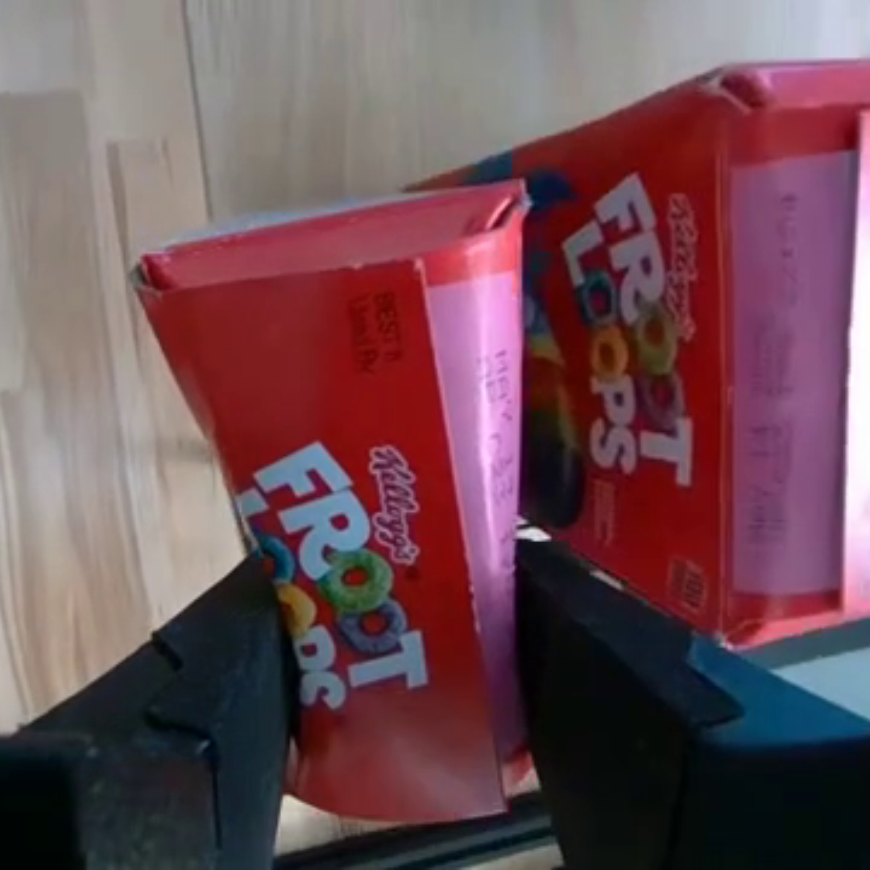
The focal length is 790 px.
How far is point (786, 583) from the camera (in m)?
0.102
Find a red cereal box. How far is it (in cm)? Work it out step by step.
Location: (757, 228)
Edges: (696, 77), (833, 618)
Apparent size = sqrt((833 - 696)**2 + (618 - 77)**2) = 558 px
Actual size ~ 7.2 cm
Distance = focal length * actual size / apparent size = 790 * 7.2 / 558 = 10.2 cm
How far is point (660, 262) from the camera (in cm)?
10.6
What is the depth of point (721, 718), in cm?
5.9
